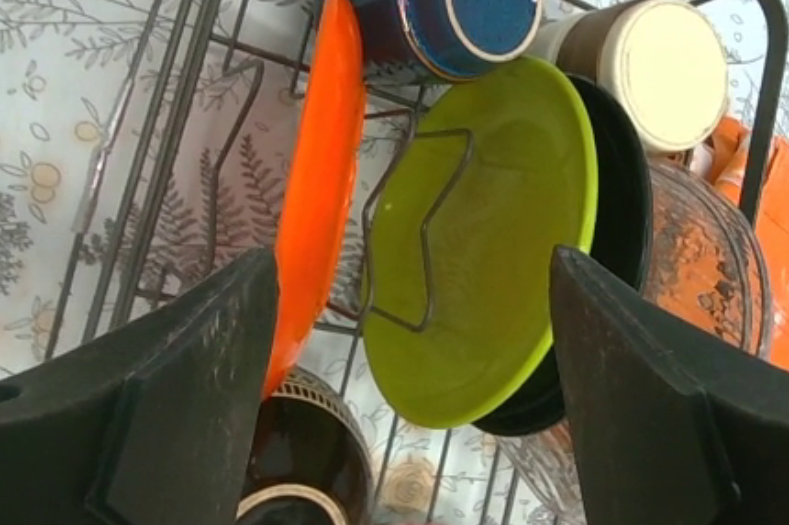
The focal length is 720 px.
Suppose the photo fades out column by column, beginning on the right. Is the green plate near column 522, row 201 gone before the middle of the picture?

yes

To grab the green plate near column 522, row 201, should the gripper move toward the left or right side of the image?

right

